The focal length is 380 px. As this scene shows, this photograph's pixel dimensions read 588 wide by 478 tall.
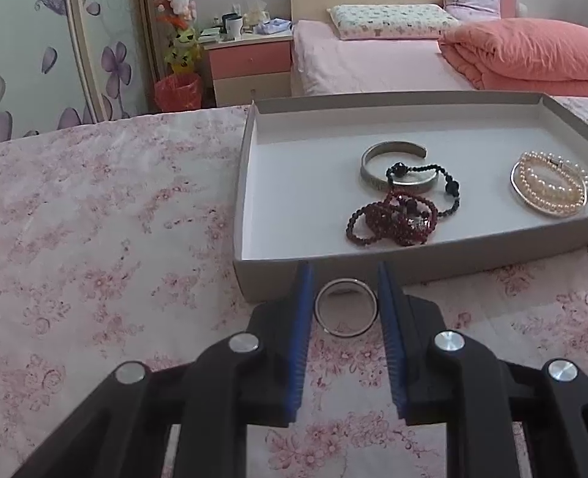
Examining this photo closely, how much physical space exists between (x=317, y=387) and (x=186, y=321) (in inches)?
3.21

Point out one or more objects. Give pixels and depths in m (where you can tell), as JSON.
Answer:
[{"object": "grey cardboard tray", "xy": [250, 172]}, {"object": "silver ring", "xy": [346, 308]}, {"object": "silver cuff", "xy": [379, 154], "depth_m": 0.308}, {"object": "silver bangle", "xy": [550, 182]}, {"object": "orange quilt", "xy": [532, 56], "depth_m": 0.942}, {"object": "nightstand", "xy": [250, 62], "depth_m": 1.780}]

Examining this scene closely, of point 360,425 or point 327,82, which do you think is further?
point 327,82

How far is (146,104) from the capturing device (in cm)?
195.6

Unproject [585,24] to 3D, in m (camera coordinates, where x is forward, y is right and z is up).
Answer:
(1.888, 2.234, 1.590)

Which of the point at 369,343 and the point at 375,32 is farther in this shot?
the point at 375,32

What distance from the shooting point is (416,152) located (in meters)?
0.30

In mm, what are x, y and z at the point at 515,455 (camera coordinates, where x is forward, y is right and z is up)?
(46, 34, -37)

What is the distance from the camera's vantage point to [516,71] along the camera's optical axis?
96.9cm

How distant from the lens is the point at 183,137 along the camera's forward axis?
1.201ft

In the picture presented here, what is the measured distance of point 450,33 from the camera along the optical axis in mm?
1285

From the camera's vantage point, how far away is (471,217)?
243 mm

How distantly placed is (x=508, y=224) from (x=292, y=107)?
0.22m

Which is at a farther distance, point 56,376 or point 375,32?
point 375,32

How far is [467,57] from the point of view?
1212mm

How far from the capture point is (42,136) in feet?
1.35

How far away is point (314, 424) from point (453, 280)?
0.12 meters

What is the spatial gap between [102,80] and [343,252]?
160.8cm
